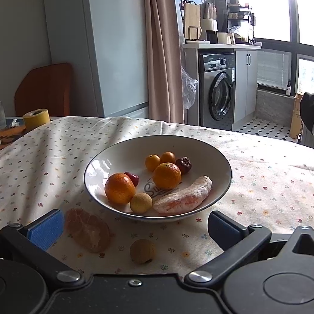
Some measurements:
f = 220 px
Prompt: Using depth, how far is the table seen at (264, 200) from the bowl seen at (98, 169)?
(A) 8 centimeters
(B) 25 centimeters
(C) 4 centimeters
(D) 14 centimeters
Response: B

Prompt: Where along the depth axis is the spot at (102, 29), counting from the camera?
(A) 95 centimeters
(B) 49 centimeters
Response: A

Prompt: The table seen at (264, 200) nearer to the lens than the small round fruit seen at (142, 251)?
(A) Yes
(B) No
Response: B

